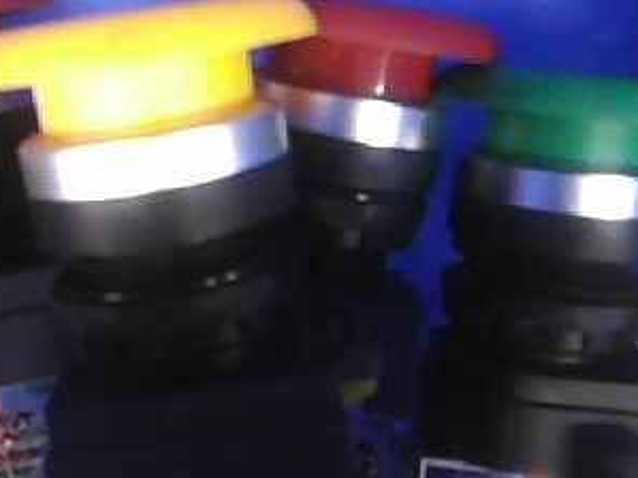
Prompt: Along the viewing direction, how far away is the green button at (583, 114)?
1: 0.184 metres
2: 0.089 metres
3: 0.128 metres
Response: 3

Prompt: Can you measure the yellow button at (133, 62) to the green button at (583, 114)?
1: 0.056 metres
2: 0.093 metres
Response: 1

Prompt: How far from the camera would you say the spot at pixel (357, 156) is?
1: 0.129 metres
2: 0.262 metres
Response: 1

Prompt: Calculate the distance from the spot at pixel (357, 156) to the spot at pixel (351, 476).
1: 0.060 metres
2: 0.028 metres
3: 0.041 metres
4: 0.019 metres
Response: 3

Prompt: What's the distance from my viewpoint to the yellow button at (133, 62)?
1: 0.100 metres
2: 0.055 metres
Response: 1

